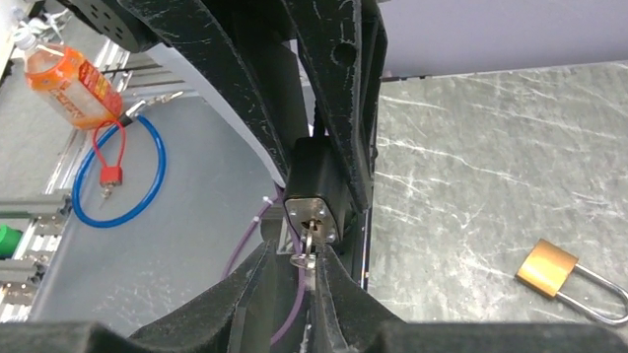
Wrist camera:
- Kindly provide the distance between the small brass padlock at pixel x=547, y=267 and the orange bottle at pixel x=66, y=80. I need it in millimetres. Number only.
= 748
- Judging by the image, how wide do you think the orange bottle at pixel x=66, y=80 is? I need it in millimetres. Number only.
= 97
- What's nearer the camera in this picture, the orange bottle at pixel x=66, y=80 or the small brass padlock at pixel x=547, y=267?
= small brass padlock
